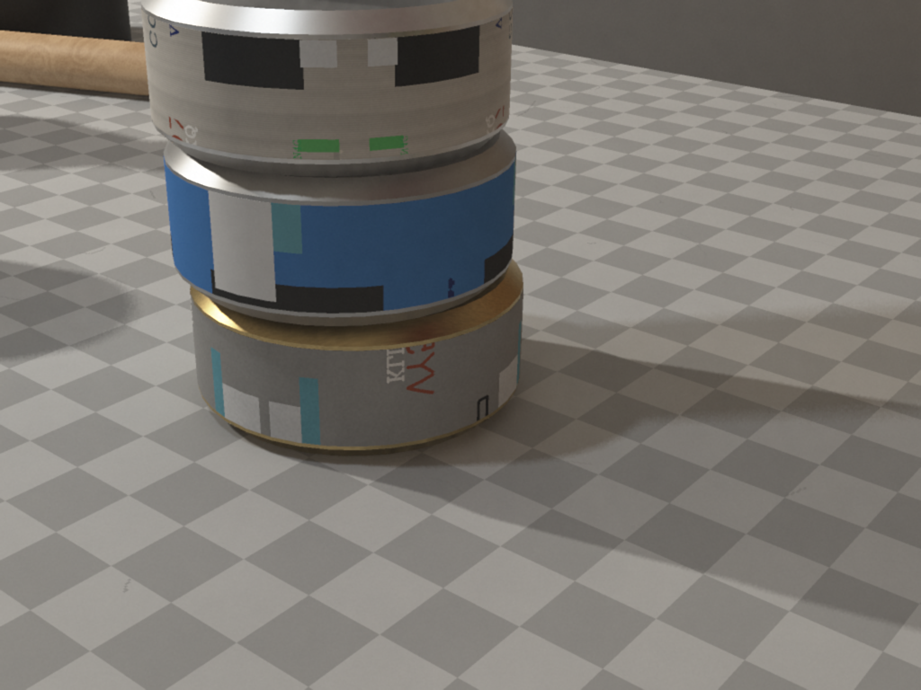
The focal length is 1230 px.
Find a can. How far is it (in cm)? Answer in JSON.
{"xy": [328, 82], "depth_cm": 25.1}
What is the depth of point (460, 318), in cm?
28.9
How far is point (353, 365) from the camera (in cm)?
28.0
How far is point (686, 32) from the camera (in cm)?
303.5
